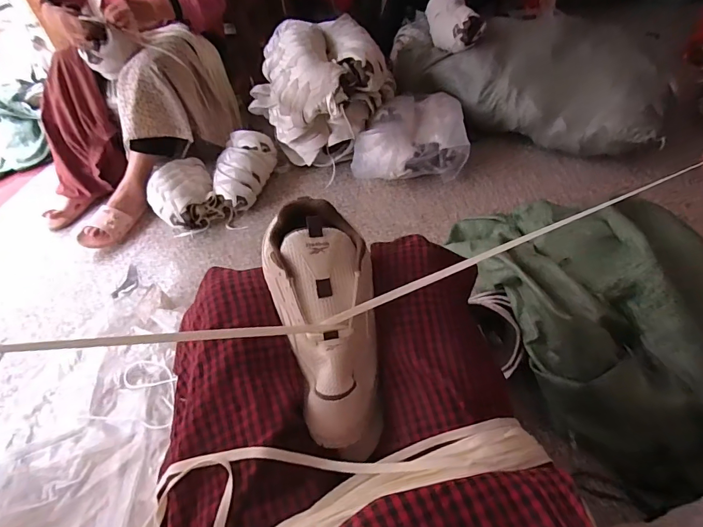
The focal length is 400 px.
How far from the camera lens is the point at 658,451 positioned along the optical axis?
61.4 centimetres

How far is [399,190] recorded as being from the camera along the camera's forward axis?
125.6 centimetres

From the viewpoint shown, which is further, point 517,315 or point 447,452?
point 517,315

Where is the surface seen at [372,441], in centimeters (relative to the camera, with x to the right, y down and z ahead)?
(2.5, 19.4, 44.7)

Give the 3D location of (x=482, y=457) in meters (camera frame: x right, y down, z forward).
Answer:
(0.118, 0.173, 0.358)

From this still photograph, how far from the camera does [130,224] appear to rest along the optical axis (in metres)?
1.23

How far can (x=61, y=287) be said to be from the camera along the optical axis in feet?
3.69

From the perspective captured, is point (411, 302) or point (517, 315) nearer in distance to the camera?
point (411, 302)

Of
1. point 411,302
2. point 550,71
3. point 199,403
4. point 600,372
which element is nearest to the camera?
point 199,403

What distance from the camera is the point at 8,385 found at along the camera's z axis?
945 millimetres

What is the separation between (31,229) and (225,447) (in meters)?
1.29

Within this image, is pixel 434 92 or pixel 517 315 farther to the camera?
pixel 434 92

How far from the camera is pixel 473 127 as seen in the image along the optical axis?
1.34 meters

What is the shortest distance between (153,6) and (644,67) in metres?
1.42

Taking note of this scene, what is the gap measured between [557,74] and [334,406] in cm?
127.4

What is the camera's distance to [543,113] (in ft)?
4.02

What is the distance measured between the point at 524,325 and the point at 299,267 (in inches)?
19.69

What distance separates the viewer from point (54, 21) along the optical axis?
1.11 meters

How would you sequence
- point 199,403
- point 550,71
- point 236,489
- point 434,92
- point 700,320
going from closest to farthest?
point 236,489 < point 199,403 < point 700,320 < point 550,71 < point 434,92

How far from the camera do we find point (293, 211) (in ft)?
1.53

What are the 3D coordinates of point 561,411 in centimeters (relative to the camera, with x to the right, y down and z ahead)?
(36.2, 25.5, 68.0)

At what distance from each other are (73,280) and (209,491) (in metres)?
0.99

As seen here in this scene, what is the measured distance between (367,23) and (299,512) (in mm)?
1860
